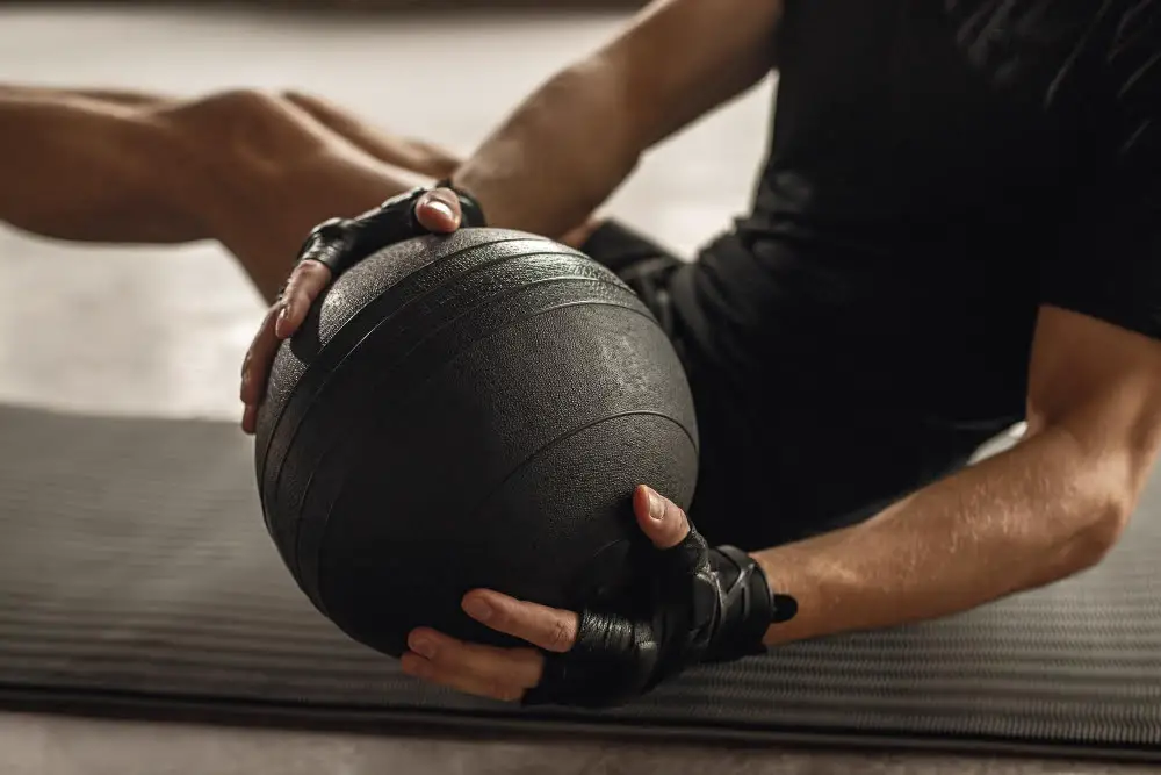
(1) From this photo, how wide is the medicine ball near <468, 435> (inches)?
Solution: Looks like 8.6in.
